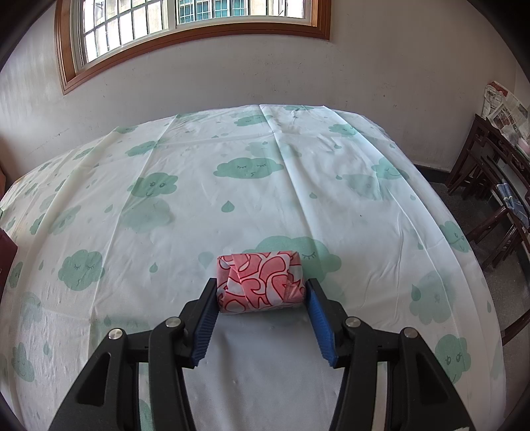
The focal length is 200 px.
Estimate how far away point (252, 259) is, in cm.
11.2
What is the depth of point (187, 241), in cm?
15.1
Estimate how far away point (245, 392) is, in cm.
8.5
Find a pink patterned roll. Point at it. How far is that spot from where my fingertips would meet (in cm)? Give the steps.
Where the fingertips would meet: at (263, 285), depth ~ 12.9 cm
Pink patterned roll: at (252, 281), depth ~ 10.5 cm
Forward = object depth - fingertip depth = 10.5 - 12.9 = -2.4 cm
Right of the fingertips ~ -0.6 cm
Down from the fingertips ~ -0.9 cm
Straight-line distance = sqrt(forward**2 + right**2 + down**2) = sqrt((-2.4)**2 + (-0.6)**2 + (-0.9)**2) = 2.6 cm
